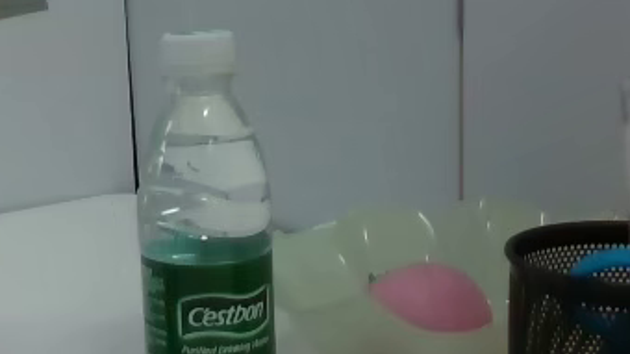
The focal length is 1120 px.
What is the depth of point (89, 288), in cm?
74.2
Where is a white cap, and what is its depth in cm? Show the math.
Location: (197, 52)
Edges: (161, 55), (233, 51)
Apparent span = sqrt((233 - 161)^2 + (55 - 51)^2) = 72 px
Physical span ≈ 3.1 cm
Depth = focal length * physical span / apparent span = 1120 * 3.1 / 72 = 48.2 cm
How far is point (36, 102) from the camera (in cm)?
97.7
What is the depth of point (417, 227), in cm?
65.2
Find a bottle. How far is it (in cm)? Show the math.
Location: (204, 212)
Edges: (141, 237), (269, 233)
Apparent span = sqrt((269 - 141)^2 + (237 - 233)^2) = 128 px
Physical span ≈ 5.6 cm
Depth = focal length * physical span / apparent span = 1120 * 5.6 / 128 = 49.0 cm
